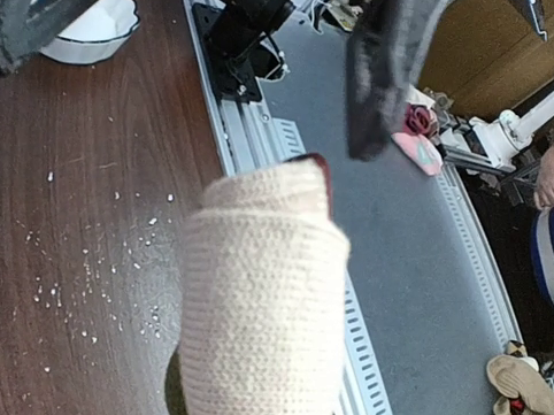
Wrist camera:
Prompt: Between the surface at x=81, y=302 and the surface at x=116, y=20, which is further from where the shot was taken?
A: the surface at x=116, y=20 B: the surface at x=81, y=302
Response: A

Prompt: Give an estimate of the distance between the surface at x=360, y=131 and the surface at x=498, y=210.
A: 95.8cm B: 371.4cm C: 731.3cm D: 188.6cm
Response: A

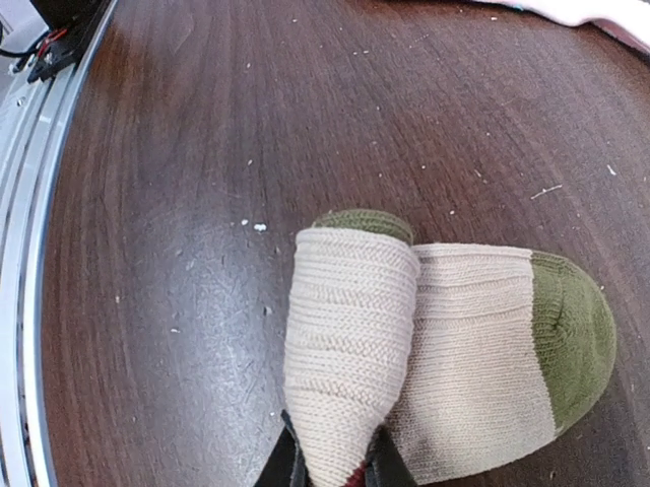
Prompt: Between the surface at x=302, y=305 and the surface at x=218, y=417, which is further from where the shot was taken?
A: the surface at x=218, y=417 B: the surface at x=302, y=305
Response: A

Prompt: Give an estimate of the distance between the surface at x=218, y=417 and the surface at x=140, y=38.
A: 38.6cm B: 26.8cm
Response: B

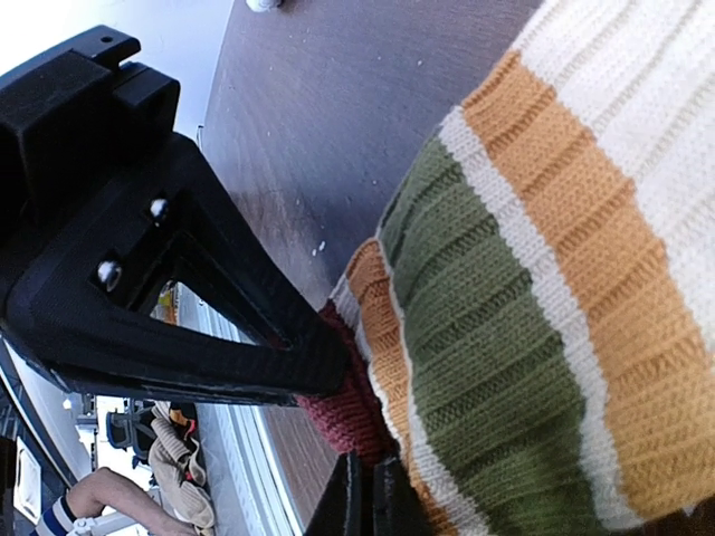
Prompt: Between the surface at x=279, y=38 and the surface at x=348, y=287, which is further from where the shot was taken?
A: the surface at x=348, y=287 B: the surface at x=279, y=38
Response: B

Prompt: Give an estimate of the distance between the surface at x=279, y=38 and the surface at x=299, y=66.
A: 5.8cm B: 3.9cm
Response: A

